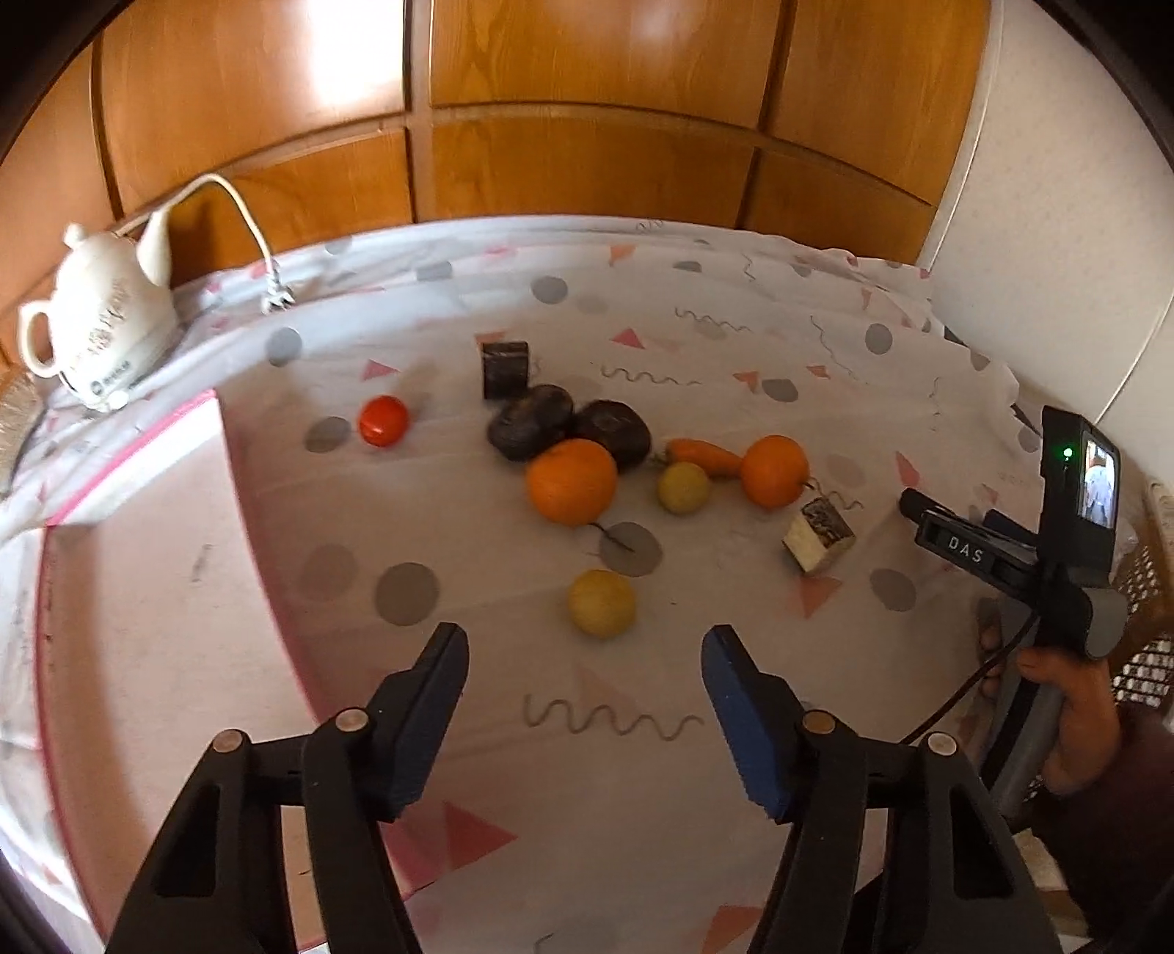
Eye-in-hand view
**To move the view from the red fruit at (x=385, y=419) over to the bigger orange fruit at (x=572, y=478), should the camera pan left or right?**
Right.

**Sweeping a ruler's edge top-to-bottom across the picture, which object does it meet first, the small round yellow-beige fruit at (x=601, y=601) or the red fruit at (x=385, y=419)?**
The red fruit.

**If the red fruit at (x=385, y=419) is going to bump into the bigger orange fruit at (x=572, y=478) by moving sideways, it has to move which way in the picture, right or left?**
Right.

